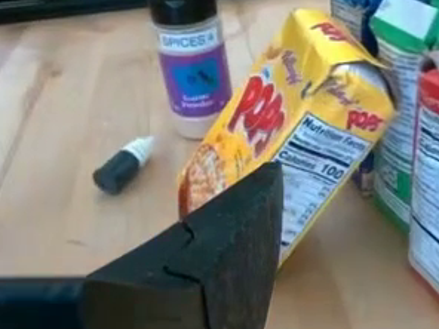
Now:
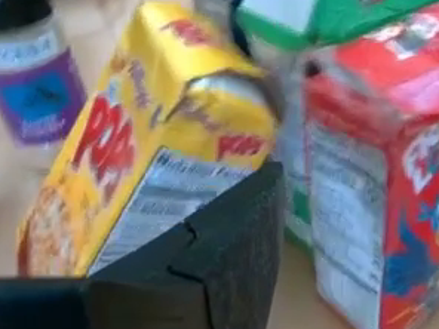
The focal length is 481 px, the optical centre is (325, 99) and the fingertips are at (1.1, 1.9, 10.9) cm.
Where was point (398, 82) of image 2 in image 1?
out of view
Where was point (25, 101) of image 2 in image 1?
[188, 80]
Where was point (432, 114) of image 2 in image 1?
out of view
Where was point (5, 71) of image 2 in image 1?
[178, 54]
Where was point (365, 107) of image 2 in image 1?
out of view
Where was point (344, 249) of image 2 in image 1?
[436, 219]
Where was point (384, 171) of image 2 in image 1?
out of view
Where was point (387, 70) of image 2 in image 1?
out of view
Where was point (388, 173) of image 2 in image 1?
out of view
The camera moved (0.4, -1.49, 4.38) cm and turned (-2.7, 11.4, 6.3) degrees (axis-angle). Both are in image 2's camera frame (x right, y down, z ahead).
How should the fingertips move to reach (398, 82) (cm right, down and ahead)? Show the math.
Match in image 1: out of view, so can't triangulate
Estimated depth ≈ 13.8 cm
Right of the camera = (x − centre x) × depth ÷ focal length = (398 − 325) × 13.8 ÷ 481 = 2.1 cm
Down from the camera = (y − centre y) × depth ÷ focal length = (82 − 99) × 13.8 ÷ 481 = -0.5 cm
From the fingertips = (right, down, depth) − fingertips = (2.1, -0.5, 13.8) − (1.1, 1.9, 10.9) = (1.0, -2.4, 2.9) cm
Between the fingers? no
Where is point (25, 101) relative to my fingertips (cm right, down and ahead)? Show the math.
Match in image 1: (188, 80)
Lens distortion: small
Without the rotation = (188, 80) rotated by (2.7, -11.4, -6.3) degrees = (74, 77)
Disparity in x = 74 − 25 = 49 px
Pixels from centre = 74 − 325 = -251 px
Depth = (focal length × move right − pixels from centre × move ahead) ÷ disparity = (481 × 0.4 − (-251) × 4.38) ÷ 49 = (192.4 − (-1099.38)) ÷ 49 = 1291.78 ÷ 49 = 26.4 cm
Right of the camera ≈ -16.7 cm
Down from the camera ≈ 0.1 cm
From the fingertips = (right, down, depth) − fingertips = (-16.7, 0.1, 26.4) − (1.1, 1.9, 10.9) = (-17.8, -1.8, 15.5) cm
Between the fingers? no
